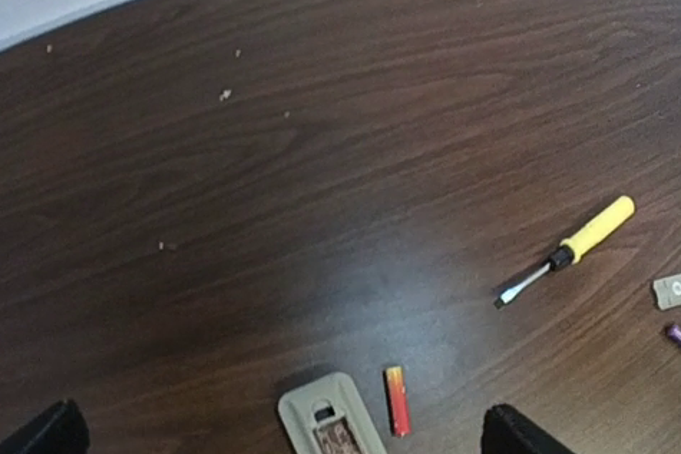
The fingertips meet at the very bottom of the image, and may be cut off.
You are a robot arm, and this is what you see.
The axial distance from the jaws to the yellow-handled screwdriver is 19.6 centimetres.
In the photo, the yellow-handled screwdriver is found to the right of the gripper.
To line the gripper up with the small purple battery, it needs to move 29.7 centimetres right.
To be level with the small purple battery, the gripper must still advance 14.1 centimetres.
